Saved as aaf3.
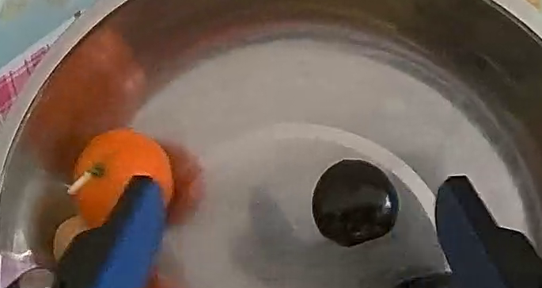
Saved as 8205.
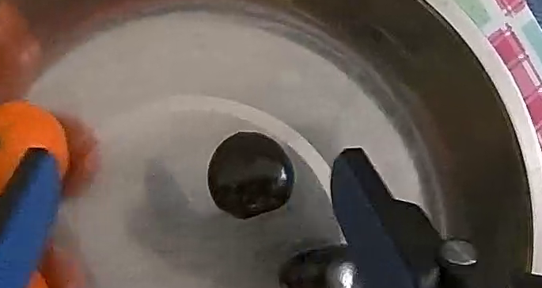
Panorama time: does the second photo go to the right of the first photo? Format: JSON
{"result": "yes"}
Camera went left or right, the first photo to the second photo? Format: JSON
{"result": "right"}
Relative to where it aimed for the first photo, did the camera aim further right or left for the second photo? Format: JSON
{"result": "right"}
